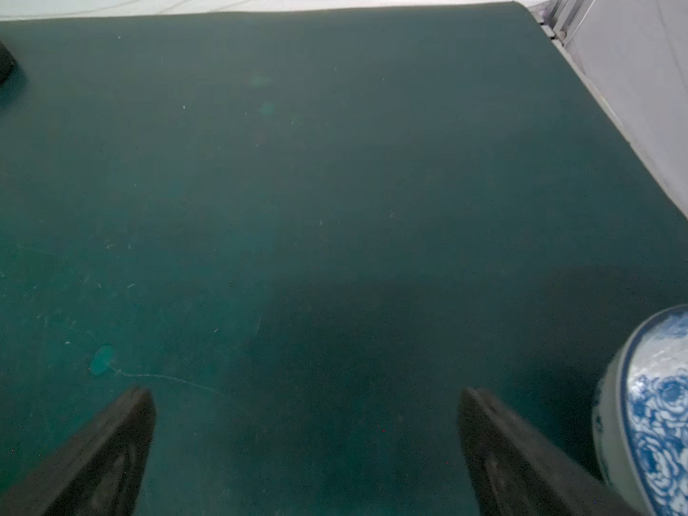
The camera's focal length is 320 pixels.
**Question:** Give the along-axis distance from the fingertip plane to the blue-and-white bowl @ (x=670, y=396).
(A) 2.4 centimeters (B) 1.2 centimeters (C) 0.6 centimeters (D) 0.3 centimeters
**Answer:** A

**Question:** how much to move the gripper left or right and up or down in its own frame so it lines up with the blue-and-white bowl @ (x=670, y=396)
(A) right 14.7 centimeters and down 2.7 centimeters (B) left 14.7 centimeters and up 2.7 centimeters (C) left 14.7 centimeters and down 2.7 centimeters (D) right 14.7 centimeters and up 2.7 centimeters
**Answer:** A

